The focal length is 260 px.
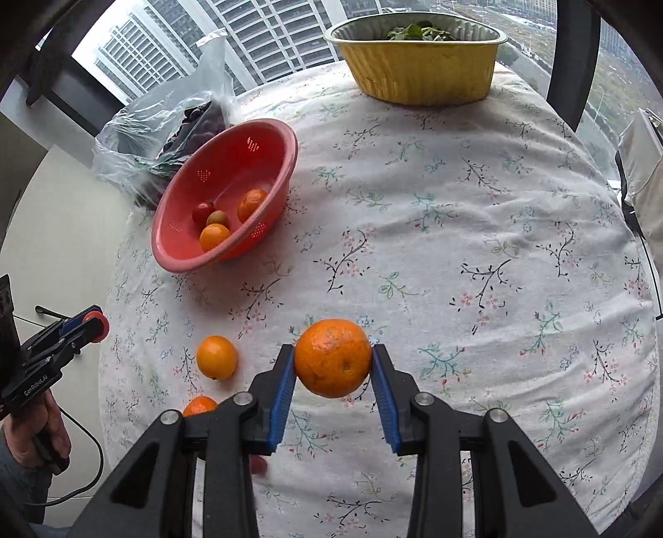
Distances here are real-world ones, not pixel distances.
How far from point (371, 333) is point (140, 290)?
13.39 inches

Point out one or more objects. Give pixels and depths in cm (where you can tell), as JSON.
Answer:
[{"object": "round table", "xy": [497, 248], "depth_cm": 17.2}, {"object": "orange mandarin", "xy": [332, 364], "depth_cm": 10.5}, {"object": "yellow foil tray", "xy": [419, 70]}]

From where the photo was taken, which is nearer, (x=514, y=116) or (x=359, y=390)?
(x=359, y=390)

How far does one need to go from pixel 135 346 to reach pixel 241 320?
0.672 ft

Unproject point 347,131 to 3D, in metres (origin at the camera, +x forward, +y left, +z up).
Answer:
(0.263, -0.018, 0.186)

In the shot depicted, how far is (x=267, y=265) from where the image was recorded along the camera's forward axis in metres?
0.237

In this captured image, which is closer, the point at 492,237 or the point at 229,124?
the point at 492,237

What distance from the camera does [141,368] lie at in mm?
256

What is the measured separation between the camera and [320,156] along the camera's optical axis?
10.29 inches

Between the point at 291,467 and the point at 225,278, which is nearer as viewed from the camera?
the point at 291,467

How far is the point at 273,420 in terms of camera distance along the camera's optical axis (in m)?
0.073

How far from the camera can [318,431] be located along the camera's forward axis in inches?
6.82

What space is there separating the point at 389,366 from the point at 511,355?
11.8 cm

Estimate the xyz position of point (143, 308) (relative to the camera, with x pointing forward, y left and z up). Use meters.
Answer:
(0.286, 0.268, -0.030)

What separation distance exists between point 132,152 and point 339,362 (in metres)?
0.521

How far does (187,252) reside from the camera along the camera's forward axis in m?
0.249

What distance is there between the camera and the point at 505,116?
0.661 feet

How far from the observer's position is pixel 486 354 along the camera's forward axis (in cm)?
15.4
